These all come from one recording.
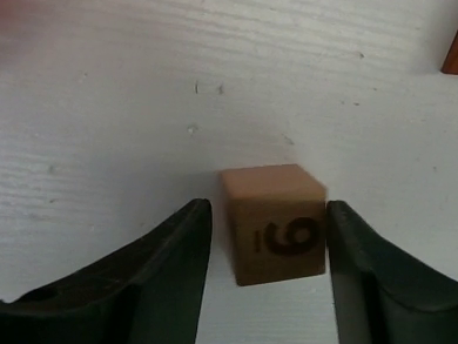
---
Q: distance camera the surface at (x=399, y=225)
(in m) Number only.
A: 0.180
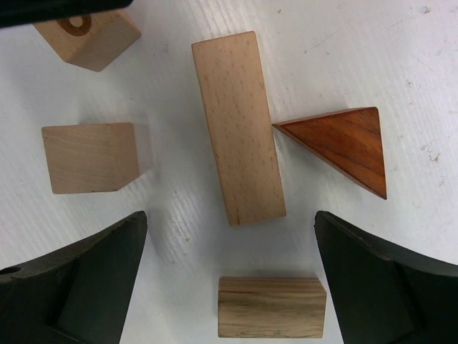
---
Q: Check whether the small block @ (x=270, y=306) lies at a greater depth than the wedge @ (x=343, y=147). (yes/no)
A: Yes.
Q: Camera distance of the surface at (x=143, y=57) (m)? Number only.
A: 0.141
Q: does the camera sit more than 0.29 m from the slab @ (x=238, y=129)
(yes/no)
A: No.
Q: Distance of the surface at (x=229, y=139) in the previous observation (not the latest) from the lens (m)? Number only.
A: 0.160
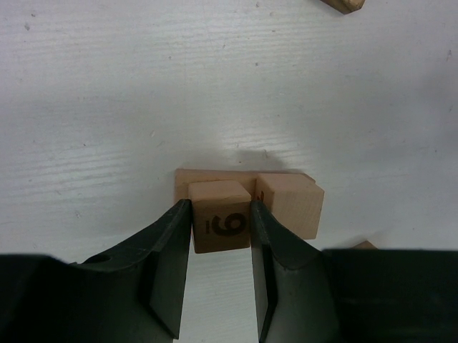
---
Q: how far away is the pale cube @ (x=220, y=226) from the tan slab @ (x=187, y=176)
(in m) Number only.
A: 0.042
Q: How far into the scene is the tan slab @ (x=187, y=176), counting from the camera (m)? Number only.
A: 0.166
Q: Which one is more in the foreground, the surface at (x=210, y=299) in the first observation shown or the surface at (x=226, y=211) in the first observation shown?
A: surface at (x=226, y=211) in the first observation shown
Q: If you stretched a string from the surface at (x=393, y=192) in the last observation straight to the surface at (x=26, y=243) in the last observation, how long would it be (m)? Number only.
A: 0.257
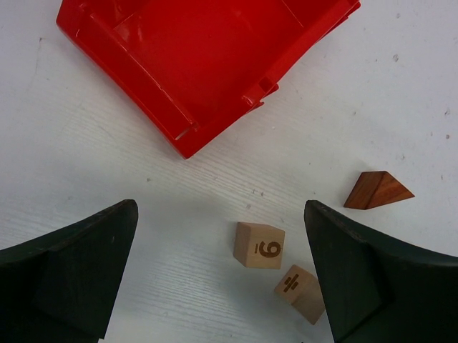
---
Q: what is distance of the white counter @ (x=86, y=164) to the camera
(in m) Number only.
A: 0.200
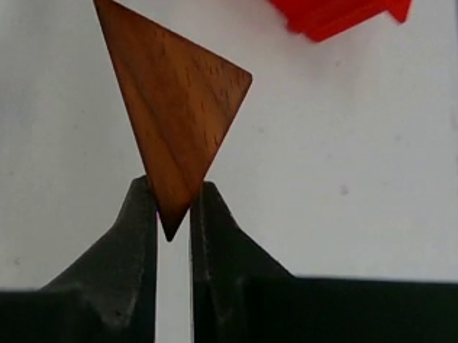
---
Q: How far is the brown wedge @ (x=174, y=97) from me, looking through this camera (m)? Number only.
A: 0.128
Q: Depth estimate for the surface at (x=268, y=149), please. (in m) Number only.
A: 0.389
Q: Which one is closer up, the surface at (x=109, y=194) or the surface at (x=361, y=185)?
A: surface at (x=109, y=194)
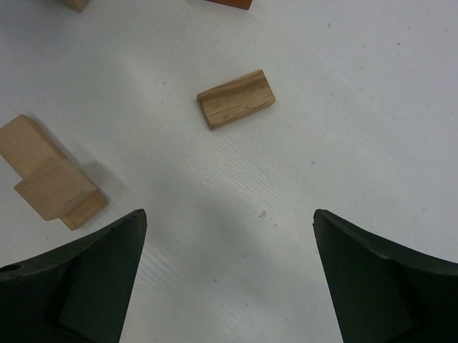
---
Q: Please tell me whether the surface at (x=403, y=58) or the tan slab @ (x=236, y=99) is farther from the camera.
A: surface at (x=403, y=58)
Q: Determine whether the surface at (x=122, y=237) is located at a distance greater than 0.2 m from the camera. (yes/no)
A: No.
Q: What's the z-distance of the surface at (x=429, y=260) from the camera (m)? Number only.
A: 0.079
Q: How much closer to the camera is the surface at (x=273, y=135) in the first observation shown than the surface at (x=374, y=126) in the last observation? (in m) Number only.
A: 0.100
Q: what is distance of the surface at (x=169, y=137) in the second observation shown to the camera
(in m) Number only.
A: 0.149
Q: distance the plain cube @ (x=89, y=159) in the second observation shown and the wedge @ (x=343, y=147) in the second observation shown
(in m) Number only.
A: 0.111
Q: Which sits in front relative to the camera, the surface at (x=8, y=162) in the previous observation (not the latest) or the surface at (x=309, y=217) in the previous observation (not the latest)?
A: surface at (x=8, y=162) in the previous observation (not the latest)
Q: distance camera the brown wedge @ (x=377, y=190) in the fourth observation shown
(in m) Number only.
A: 0.244
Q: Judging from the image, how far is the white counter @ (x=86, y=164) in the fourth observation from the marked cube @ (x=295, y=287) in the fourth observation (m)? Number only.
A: 0.187
